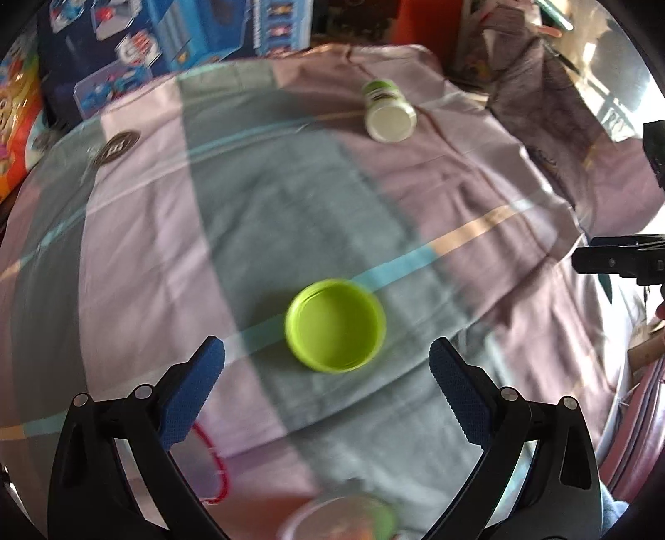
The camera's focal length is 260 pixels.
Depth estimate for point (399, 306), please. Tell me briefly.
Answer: Point (399, 306) has a depth from the camera of 0.165 meters.
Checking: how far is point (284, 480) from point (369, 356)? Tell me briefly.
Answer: Point (284, 480) and point (369, 356) sit about 0.090 meters from each other.
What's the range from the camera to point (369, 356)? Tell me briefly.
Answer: Measured from the camera, point (369, 356) is 0.141 meters away.
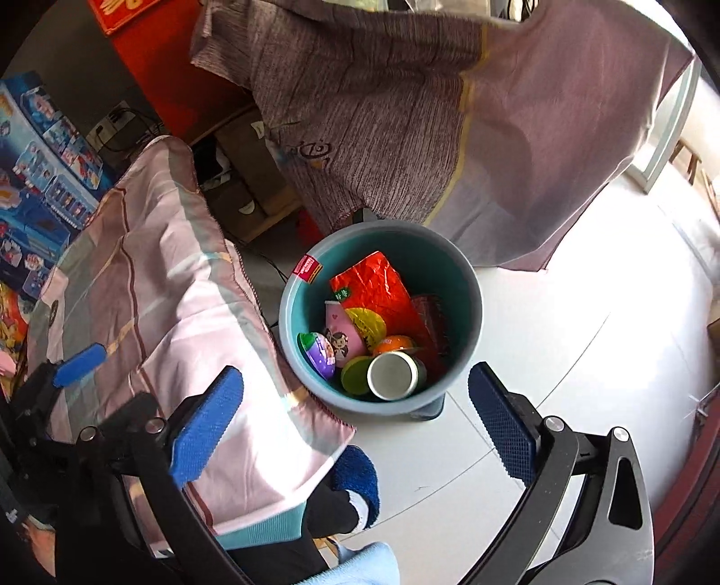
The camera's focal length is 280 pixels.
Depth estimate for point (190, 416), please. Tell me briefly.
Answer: Point (190, 416) has a depth from the camera of 0.069 meters.
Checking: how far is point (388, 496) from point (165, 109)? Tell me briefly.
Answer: Point (388, 496) and point (165, 109) sit about 1.064 meters from each other.
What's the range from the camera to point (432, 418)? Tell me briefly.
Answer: Measured from the camera, point (432, 418) is 0.611 meters away.
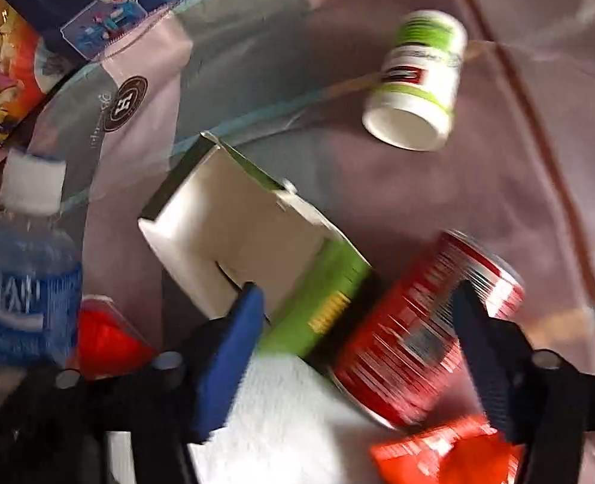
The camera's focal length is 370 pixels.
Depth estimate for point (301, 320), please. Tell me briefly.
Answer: Point (301, 320) has a depth from the camera of 0.160 meters.
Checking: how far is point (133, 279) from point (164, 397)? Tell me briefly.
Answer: Point (133, 279) and point (164, 397) sit about 0.265 meters from each other.
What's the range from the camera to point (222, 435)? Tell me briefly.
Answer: Measured from the camera, point (222, 435) is 0.167 meters away.
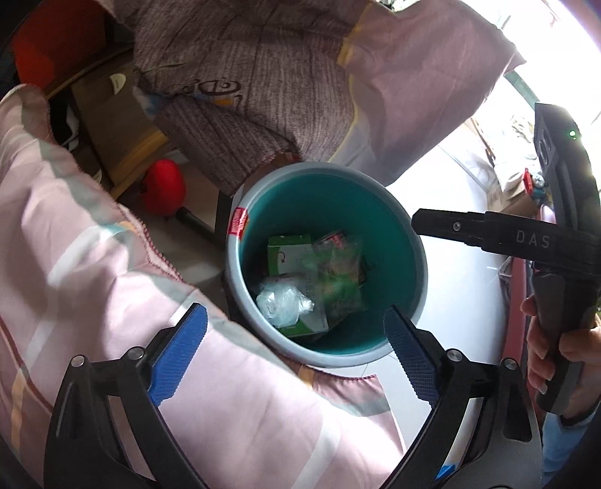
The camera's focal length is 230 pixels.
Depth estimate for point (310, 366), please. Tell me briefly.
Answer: Point (310, 366) has a depth from the camera of 0.191 meters.
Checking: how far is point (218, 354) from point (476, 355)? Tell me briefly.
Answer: Point (218, 354) and point (476, 355) sit about 1.162 meters from each other.
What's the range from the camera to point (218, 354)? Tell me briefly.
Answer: Measured from the camera, point (218, 354) is 0.119 meters away.
